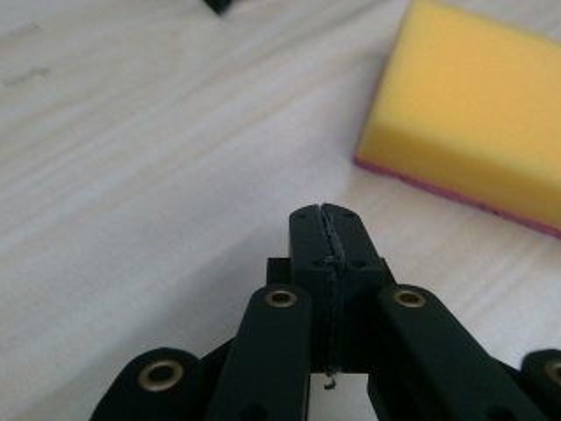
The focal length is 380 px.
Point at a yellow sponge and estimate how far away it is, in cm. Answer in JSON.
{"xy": [521, 132], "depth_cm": 13.1}
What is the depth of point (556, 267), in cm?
14.3
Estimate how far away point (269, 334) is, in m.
0.062
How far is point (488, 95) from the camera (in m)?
0.137
